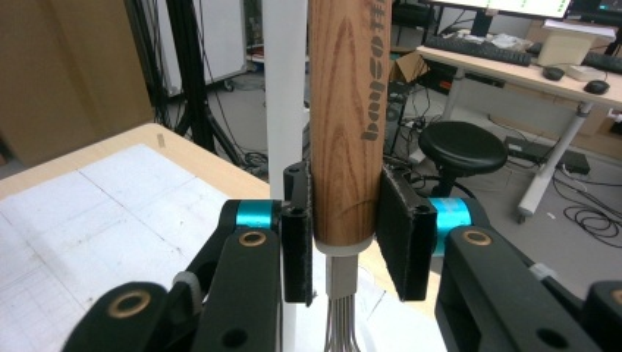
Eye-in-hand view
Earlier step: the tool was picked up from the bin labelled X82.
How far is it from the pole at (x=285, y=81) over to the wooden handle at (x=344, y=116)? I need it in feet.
0.2 feet
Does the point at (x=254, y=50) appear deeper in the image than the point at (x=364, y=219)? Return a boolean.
true
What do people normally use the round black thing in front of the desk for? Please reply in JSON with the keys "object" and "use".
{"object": "stool", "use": "sitting on"}
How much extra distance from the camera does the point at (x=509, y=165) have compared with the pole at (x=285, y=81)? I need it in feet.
5.8 feet
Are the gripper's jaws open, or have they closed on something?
The gripper is closed around a wooden handle.
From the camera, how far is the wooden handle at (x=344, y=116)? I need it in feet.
0.3 feet
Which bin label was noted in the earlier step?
The bin label noted was X82.
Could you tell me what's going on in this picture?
A robot gripper holds a wooden-handled utensil with metal wires over a white-topped table, with a black stool and a computer desk in the background.
